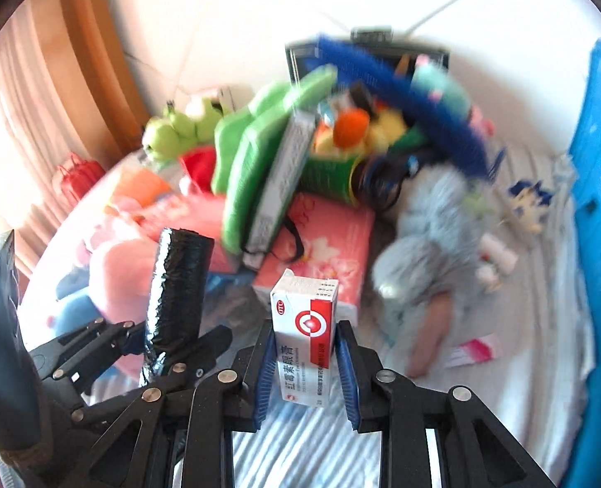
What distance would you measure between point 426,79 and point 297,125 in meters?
0.240

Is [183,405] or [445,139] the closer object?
[183,405]

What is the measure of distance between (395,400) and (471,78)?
0.582 metres

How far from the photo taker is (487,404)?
13.9 centimetres

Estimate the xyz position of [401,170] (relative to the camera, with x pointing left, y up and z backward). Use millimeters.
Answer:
(-88, 66, -207)

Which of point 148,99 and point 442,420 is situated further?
point 148,99

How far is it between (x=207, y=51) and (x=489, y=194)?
0.707m

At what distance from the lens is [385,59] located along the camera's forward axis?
0.311 meters

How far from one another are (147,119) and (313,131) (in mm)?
822

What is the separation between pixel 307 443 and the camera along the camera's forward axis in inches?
6.15

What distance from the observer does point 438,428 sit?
0.186 ft

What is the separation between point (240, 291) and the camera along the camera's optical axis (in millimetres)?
258

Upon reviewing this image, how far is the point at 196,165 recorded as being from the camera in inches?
11.30

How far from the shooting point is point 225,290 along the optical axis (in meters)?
0.260

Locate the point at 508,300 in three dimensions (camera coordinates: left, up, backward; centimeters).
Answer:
(-21.3, -5.4, -19.2)

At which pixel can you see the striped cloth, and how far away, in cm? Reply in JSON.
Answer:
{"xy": [294, 453], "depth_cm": 15.2}

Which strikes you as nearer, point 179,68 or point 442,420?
point 442,420

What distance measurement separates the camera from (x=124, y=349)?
0.368 feet
